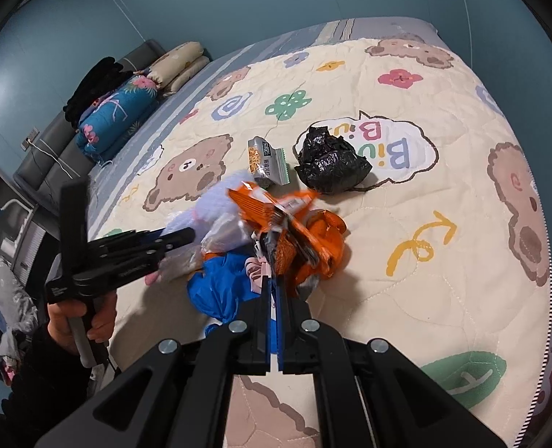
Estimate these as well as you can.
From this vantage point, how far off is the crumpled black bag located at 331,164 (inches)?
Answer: 8.7
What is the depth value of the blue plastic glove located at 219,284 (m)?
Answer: 0.200
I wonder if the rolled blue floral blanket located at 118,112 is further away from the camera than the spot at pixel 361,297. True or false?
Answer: True.
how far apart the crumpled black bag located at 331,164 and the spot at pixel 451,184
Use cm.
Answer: 13.5
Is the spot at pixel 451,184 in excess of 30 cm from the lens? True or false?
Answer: False.
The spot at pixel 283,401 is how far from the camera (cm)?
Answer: 14.0
